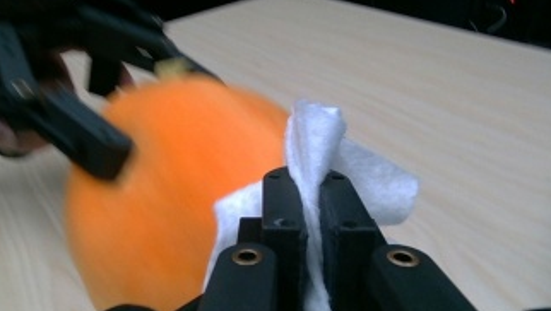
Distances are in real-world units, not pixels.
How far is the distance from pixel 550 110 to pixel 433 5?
4.567ft

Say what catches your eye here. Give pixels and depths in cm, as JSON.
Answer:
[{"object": "toy there", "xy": [166, 195], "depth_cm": 11.9}, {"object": "wipe", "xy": [322, 170], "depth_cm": 9.8}]

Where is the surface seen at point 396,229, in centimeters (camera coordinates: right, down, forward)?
(7.6, 4.7, 23.6)

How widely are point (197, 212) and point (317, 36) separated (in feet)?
1.456

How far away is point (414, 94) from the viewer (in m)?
0.374

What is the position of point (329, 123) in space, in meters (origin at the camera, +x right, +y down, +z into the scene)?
(0.015, -0.009, 0.106)

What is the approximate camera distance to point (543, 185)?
263mm

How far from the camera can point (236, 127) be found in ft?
0.418

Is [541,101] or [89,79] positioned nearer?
[89,79]

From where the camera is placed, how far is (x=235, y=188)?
111 millimetres

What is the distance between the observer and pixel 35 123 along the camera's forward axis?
0.459 ft

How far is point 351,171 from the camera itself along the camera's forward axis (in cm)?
12.2

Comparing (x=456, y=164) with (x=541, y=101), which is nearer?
(x=456, y=164)

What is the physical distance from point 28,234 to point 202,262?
200 millimetres

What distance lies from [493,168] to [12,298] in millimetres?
330

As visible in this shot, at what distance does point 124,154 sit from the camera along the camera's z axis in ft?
0.416

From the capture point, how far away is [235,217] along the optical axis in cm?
9.7

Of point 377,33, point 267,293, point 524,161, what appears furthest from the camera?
point 377,33
